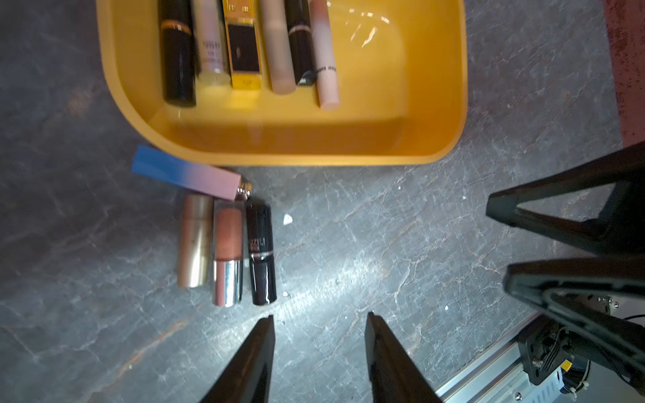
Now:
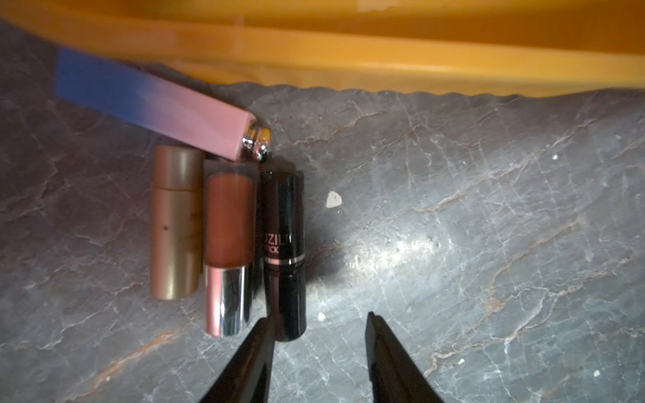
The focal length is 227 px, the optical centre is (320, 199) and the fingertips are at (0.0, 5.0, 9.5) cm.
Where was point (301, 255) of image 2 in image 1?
[272, 251]
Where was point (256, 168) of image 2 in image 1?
[243, 203]
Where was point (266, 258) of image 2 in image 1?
[251, 254]
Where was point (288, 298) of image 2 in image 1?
[265, 277]
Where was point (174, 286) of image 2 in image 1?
[195, 278]
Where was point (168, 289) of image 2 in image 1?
[192, 280]
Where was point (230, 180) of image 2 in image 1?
[231, 211]
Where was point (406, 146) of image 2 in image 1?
[324, 187]
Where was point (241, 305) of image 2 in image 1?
[238, 285]
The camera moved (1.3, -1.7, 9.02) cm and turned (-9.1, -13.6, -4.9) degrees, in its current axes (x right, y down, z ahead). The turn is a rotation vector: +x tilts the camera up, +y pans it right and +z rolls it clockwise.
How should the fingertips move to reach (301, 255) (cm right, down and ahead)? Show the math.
In image 1: (272, 251)
Lens distortion: small
With the camera's turn undone = (272, 251) rotated by (9.1, 13.6, 4.9) degrees = (325, 211)
Parallax in y = 211 - 255 = -44 px
Pixels from centre = 211 - 199 = 12 px
Depth = (focal length · move down - pixels from centre · move ahead) / parallax = (227 · (-1.7) - 12 · 9.02) / (-44) = (-385.9 - 108.24) / (-44) = -494.14 / (-44) = 11.2 cm
Right of the camera ≈ -0.9 cm
Down from the camera ≈ 2.6 cm
Offset = (right, down, depth) - fingertips = (-0.9, 2.6, 11.2) - (0.0, 5.0, 9.5) = (-0.9, -2.4, 1.7) cm
Between the fingers? no
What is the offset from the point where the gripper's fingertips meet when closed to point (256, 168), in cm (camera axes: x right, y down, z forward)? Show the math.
In image 1: (243, 203)
Lens distortion: small
With the camera's turn undone = (243, 203) rotated by (9.1, 13.6, 4.9) degrees = (301, 163)
Parallax in x = 301 - 256 = 45 px
Pixels from centre = 301 - 320 = -19 px
Depth = (focal length · move right - pixels from centre · move ahead) / parallax = (227 · 1.3 - (-19) · 9.02) / 45 = (295.1 - (-171.38)) / 45 = 466.48 / 45 = 10.4 cm
Right of the camera = (x - centre x) · depth / focal length = (256 - 320) · 10.4 / 227 = -2.9 cm
Down from the camera = (y - centre y) · depth / focal length = (168 - 199) · 10.4 / 227 = -1.4 cm
Offset = (right, down, depth) - fingertips = (-2.9, -1.4, 10.4) - (0.0, 5.0, 9.5) = (-2.9, -6.4, 0.9) cm
Between the fingers? no
